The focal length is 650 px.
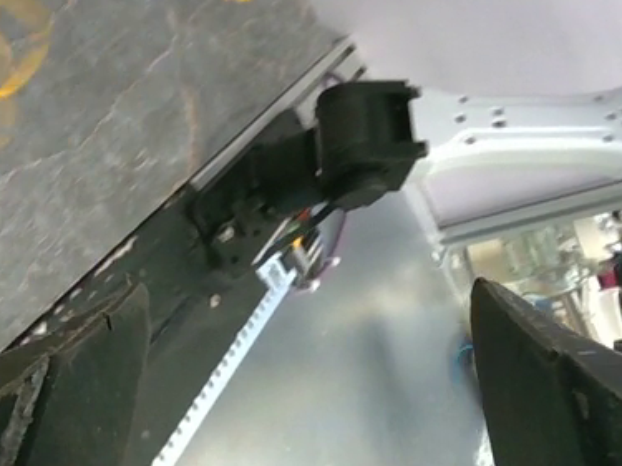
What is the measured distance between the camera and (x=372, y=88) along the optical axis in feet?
1.55

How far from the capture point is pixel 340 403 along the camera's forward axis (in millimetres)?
589

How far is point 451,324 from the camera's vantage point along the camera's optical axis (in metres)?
0.84

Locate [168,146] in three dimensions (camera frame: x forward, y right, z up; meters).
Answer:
(0.485, -0.106, 0.065)

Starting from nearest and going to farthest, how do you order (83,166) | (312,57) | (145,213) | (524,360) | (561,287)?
(524,360), (83,166), (145,213), (312,57), (561,287)

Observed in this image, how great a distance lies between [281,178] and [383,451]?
0.29 meters

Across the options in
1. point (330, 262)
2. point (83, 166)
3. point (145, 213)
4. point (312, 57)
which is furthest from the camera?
point (312, 57)

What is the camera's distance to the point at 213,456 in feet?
1.47

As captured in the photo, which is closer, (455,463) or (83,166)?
(83,166)

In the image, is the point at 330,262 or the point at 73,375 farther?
the point at 330,262

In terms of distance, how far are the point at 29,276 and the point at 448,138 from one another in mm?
290

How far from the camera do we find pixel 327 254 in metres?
0.63

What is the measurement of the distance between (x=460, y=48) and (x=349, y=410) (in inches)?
16.90

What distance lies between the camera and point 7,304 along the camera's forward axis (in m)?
0.35

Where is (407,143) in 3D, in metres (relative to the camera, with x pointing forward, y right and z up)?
(0.459, 0.068, 0.064)

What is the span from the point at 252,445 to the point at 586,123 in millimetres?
340

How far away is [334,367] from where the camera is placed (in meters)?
0.59

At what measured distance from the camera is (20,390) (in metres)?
0.09

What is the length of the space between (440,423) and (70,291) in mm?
494

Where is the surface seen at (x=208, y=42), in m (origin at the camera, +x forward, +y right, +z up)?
(0.557, -0.089, 0.164)

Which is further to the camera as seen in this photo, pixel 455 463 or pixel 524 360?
pixel 455 463

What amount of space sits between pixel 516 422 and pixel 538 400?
13 millimetres

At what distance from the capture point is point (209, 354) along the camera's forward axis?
0.47m
